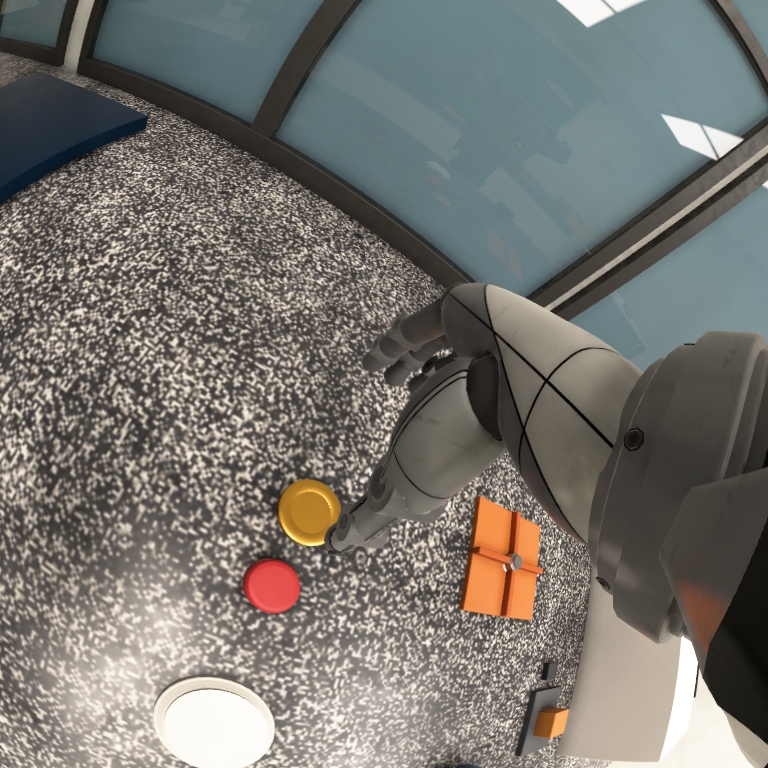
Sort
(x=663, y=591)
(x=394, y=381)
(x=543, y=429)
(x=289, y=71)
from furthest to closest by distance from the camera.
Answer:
(x=289, y=71) → (x=394, y=381) → (x=543, y=429) → (x=663, y=591)

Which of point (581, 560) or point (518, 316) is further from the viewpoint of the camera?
point (581, 560)

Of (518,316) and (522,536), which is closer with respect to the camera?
(518,316)

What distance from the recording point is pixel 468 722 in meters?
0.277

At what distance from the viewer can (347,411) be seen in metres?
0.407

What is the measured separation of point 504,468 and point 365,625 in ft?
1.155

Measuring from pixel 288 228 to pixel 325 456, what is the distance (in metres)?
0.370

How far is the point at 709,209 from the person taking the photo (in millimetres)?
353

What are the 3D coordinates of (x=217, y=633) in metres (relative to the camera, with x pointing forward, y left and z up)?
(0.213, 0.148, -0.221)

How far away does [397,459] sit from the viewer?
0.332ft

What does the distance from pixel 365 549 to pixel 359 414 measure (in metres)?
0.164

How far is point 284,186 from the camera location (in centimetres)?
53.9

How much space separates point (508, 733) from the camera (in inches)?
11.34

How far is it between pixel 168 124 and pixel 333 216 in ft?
1.400

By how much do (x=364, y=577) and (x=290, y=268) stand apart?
1.369 feet

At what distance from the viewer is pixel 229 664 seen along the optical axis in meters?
0.203

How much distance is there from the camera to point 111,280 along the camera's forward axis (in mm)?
286

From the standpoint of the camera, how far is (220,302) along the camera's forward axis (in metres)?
0.366

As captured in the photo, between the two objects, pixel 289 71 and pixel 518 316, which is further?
pixel 289 71

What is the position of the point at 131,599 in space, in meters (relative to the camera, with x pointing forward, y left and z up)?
(0.184, 0.214, -0.183)

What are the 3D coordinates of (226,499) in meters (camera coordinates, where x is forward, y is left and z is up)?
(0.280, 0.149, -0.109)

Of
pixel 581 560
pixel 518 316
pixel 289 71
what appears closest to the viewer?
pixel 518 316

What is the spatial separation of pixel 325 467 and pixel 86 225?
0.449 m
